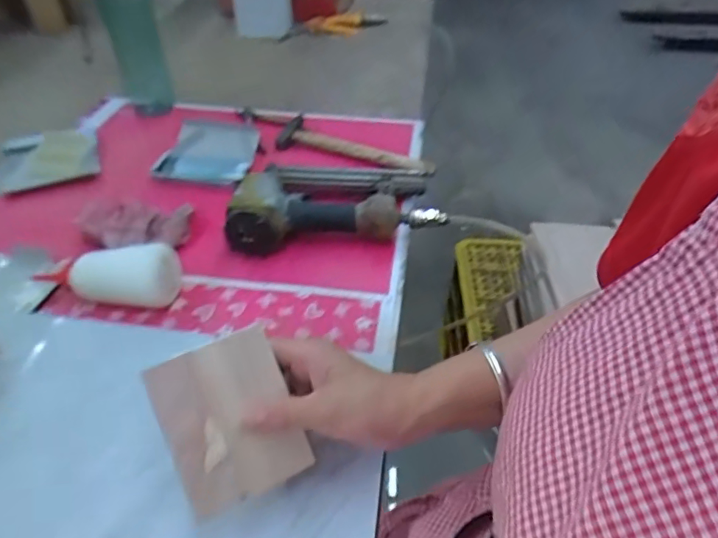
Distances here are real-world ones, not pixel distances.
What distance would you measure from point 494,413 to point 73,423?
1.097ft

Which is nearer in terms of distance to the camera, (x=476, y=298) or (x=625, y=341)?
(x=625, y=341)

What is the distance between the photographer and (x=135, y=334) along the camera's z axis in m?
0.48

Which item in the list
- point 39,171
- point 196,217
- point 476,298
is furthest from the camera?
point 476,298

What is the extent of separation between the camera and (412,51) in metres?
1.32

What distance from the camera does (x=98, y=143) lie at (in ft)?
2.47

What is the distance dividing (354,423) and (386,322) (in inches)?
7.17

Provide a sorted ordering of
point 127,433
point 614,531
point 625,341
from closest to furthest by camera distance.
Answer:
1. point 614,531
2. point 625,341
3. point 127,433

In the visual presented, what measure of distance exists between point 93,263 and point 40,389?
0.14m

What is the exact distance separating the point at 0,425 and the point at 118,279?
0.16 meters

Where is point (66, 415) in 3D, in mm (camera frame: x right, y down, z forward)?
(-241, 121, 419)

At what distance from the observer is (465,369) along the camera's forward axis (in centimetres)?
37.6

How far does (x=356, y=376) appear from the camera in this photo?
0.35 meters

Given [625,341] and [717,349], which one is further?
[625,341]

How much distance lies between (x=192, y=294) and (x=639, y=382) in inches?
18.18

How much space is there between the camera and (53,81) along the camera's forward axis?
107.7 centimetres

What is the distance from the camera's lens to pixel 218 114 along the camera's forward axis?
0.85 m

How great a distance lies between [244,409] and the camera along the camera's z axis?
354 mm

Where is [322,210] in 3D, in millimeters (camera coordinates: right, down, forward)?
(-44, -71, 608)

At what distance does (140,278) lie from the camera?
1.705 ft

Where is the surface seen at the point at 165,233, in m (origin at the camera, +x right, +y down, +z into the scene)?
(-0.229, -0.042, 0.601)

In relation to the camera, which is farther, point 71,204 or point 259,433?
point 71,204

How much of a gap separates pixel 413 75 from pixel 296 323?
103.1cm
